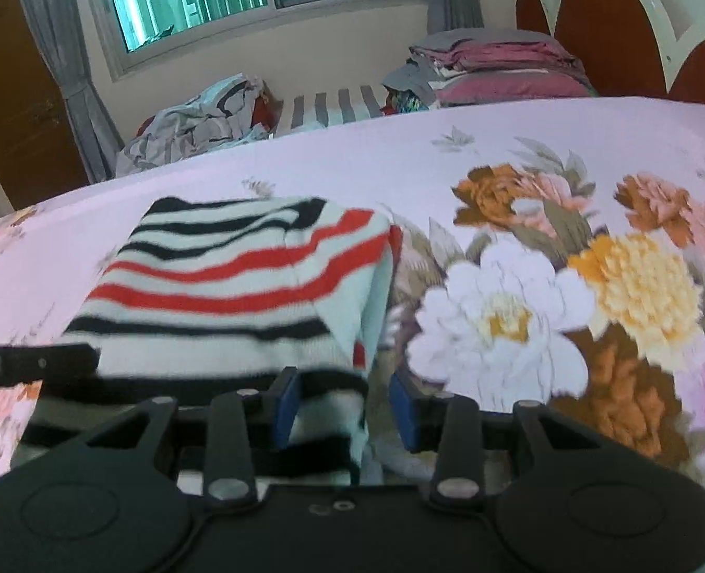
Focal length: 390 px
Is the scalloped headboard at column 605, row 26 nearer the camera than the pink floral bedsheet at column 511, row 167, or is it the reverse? the pink floral bedsheet
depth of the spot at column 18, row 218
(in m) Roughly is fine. 0.53 metres from the camera.
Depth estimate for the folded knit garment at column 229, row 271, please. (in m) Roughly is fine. About 0.25 metres from the camera.
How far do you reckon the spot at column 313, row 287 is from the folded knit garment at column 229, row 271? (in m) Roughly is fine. About 0.06 metres, straight-line.
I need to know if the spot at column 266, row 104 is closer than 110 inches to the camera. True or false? true
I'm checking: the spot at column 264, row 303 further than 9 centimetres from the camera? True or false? true
